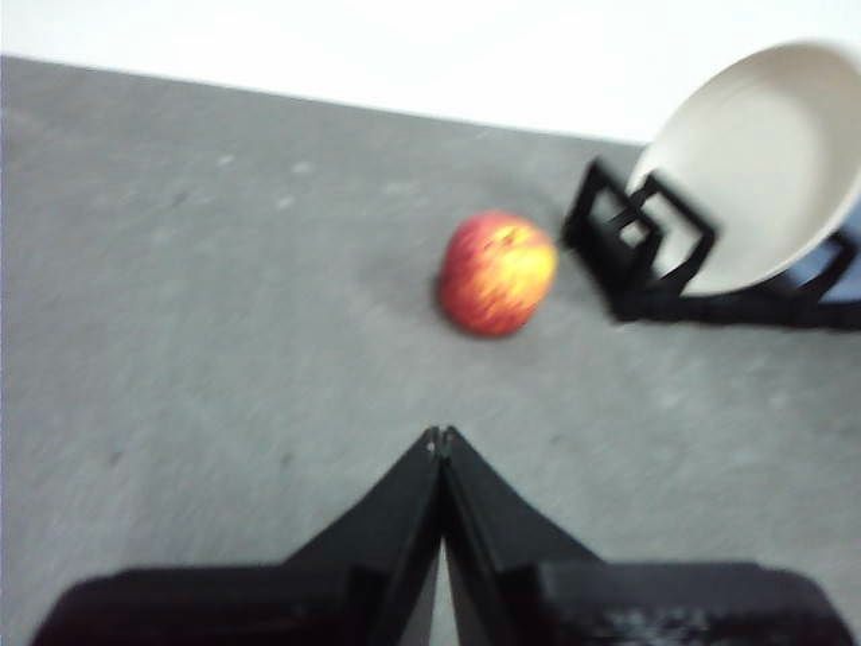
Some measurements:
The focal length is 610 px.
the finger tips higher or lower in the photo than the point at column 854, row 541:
higher
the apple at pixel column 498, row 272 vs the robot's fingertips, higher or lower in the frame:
higher
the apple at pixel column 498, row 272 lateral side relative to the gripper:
right
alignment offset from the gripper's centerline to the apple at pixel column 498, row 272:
right: 3 centimeters; down: 3 centimeters
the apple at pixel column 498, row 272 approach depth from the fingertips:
24 centimeters
